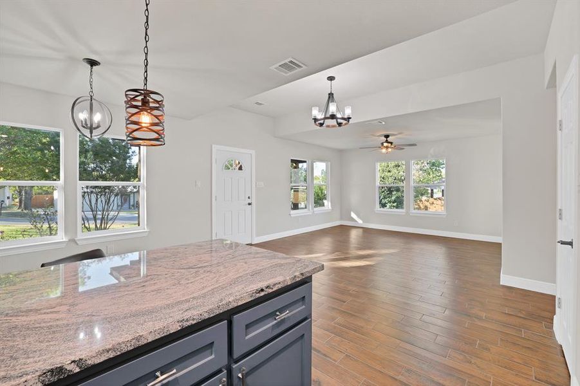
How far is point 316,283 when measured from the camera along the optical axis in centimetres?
365

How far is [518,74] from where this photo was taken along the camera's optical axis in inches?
135

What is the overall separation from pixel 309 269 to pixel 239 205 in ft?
14.9

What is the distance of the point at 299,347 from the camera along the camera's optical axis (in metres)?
1.35

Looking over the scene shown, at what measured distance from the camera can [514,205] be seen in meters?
3.41

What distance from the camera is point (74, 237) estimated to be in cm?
372

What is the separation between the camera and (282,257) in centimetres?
164

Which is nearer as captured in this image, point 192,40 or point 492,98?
point 192,40

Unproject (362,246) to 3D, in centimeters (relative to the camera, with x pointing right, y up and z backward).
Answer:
(157, -115, -588)

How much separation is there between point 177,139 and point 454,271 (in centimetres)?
497

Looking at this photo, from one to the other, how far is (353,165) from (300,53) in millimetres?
6413

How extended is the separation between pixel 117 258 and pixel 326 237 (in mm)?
5577

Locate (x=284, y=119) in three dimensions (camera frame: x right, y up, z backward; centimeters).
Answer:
(-12, 169, -625)

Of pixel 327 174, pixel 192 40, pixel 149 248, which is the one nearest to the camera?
pixel 192 40

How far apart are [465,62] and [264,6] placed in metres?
2.99

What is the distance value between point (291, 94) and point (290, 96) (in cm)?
11

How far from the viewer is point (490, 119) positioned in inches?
188

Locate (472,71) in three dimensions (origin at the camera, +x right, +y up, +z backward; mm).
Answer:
(2530, 1694, -3775)

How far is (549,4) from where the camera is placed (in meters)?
2.46

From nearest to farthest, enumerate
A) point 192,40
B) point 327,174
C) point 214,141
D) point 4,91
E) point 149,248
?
point 192,40
point 4,91
point 149,248
point 214,141
point 327,174

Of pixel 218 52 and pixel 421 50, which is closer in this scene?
pixel 218 52

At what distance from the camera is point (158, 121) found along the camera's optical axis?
1.65m

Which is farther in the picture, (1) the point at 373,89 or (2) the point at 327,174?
(2) the point at 327,174
